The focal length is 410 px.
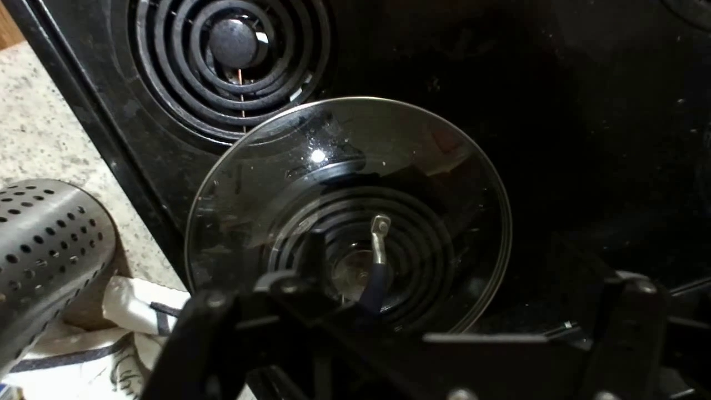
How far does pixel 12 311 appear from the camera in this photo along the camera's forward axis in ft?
0.94

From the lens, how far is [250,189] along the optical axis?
1.158 ft

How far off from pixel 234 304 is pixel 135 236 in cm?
37.3

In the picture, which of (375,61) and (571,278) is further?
(375,61)

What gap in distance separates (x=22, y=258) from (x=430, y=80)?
352 mm

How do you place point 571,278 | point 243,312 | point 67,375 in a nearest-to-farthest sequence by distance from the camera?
point 243,312 < point 571,278 < point 67,375

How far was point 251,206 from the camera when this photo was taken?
0.36 metres

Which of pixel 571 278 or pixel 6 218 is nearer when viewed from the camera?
pixel 571 278

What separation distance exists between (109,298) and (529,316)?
1.500ft

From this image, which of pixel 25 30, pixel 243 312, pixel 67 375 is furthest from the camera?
pixel 67 375

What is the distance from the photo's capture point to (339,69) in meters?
0.34

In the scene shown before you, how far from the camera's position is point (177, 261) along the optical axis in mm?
377

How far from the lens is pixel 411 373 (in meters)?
0.07

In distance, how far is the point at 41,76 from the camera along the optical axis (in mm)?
357

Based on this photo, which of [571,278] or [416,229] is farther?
[416,229]

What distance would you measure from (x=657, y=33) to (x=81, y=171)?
0.54m

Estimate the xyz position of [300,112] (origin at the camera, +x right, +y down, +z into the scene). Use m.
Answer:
(-0.046, -0.070, 0.322)

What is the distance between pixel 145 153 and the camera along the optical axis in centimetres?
35.0

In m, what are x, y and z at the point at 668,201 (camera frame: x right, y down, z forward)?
(0.317, 0.001, 0.418)

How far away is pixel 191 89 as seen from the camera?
1.090 ft

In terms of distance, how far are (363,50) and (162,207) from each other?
8.84 inches

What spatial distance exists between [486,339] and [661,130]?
0.40m

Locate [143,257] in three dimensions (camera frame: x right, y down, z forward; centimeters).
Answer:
(-22.8, 5.9, 43.1)
